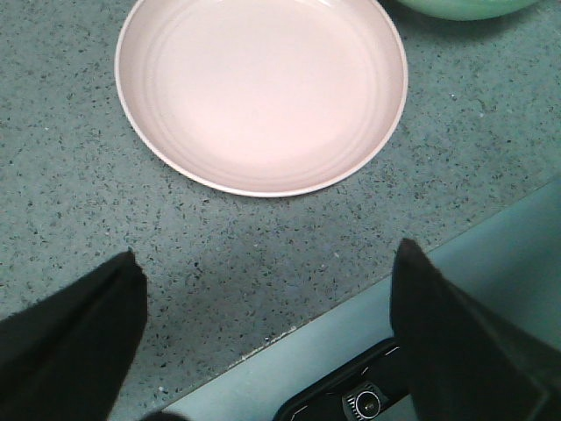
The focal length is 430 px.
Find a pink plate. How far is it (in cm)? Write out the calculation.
Location: (266, 98)
Opposite edges: (120, 98), (404, 98)
Apparent size = 404 - 120 = 284 px
Actual size: about 18.6 cm
Distance = focal length * actual size / apparent size = 430 * 18.6 / 284 = 28.2 cm
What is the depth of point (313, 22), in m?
0.336
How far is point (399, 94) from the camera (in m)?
0.299
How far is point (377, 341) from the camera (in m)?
0.260
